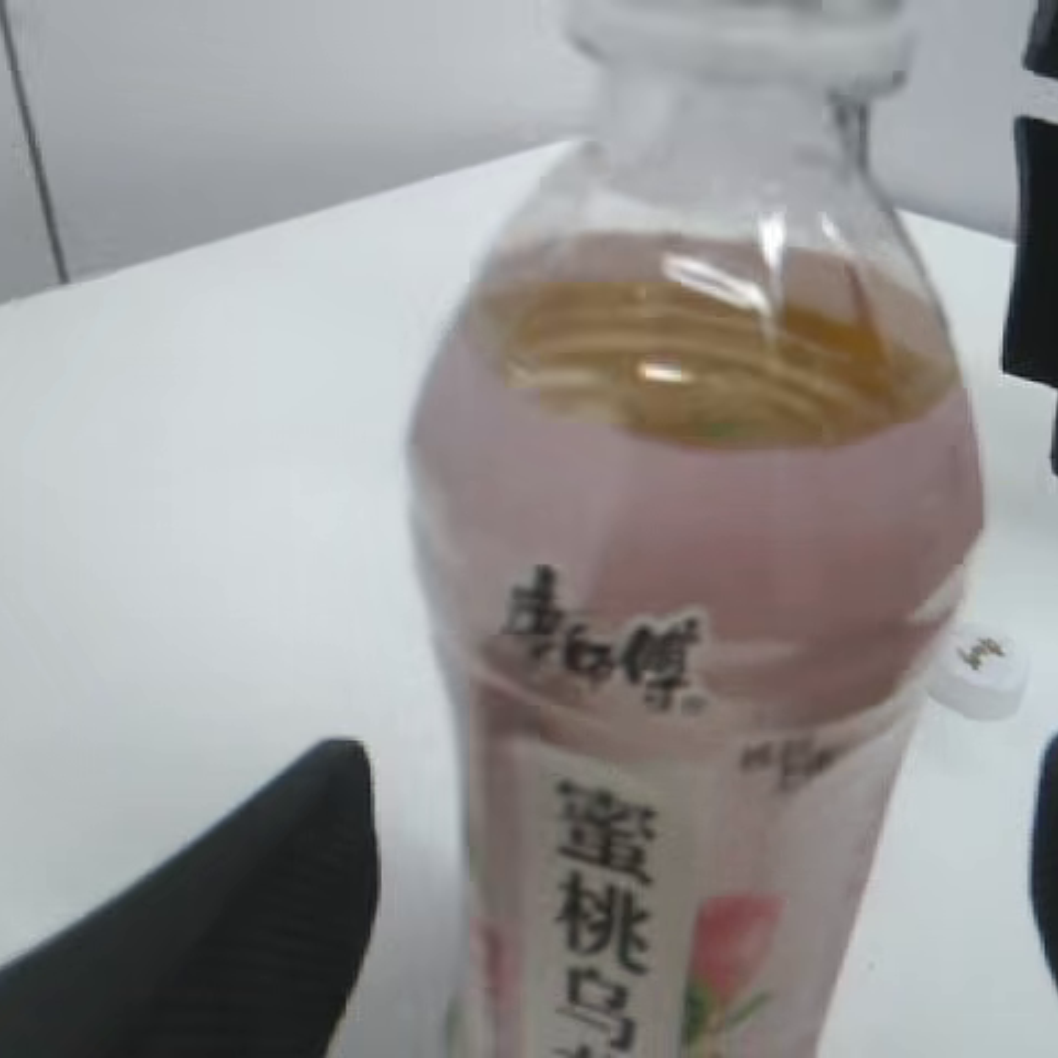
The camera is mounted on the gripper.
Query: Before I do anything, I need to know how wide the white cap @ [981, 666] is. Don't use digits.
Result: Three centimetres.
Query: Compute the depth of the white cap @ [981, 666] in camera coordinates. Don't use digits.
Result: Thirty-four centimetres.
